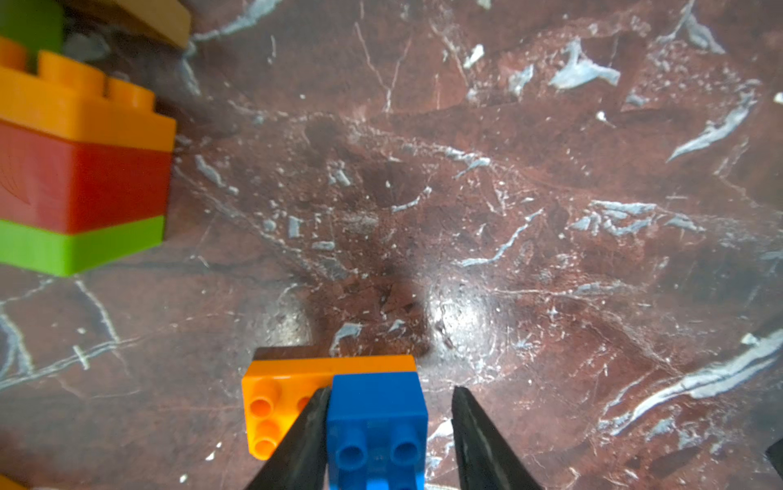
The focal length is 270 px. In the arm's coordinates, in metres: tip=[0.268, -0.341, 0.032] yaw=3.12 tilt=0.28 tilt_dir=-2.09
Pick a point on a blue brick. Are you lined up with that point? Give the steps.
Blue brick: at (377, 425)
Where the gripper would land: (390, 399)
Error right in the picture ≈ -0.005 m
Error up in the picture ≈ 0.002 m
Picture right, in the arm's axes = (cos(yaw), sin(yaw)) = (cos(3.12), sin(3.12)) = (-1.000, 0.022)
Picture up, in the arm's axes = (-sin(yaw), cos(yaw)) = (-0.022, -1.000)
Move = error right × picture right + error up × picture up = -0.005 × (-1.000, 0.022) + 0.002 × (-0.022, -1.000) = (0.005, -0.002) m
Target = tip + move = (0.268, -0.341) + (0.005, -0.002) = (0.273, -0.343) m
Distance to move = √(0.005² + (-0.002)²) = 0.005 m
Lined up (within 0.02 m)? 0.005 < 0.02, so yes
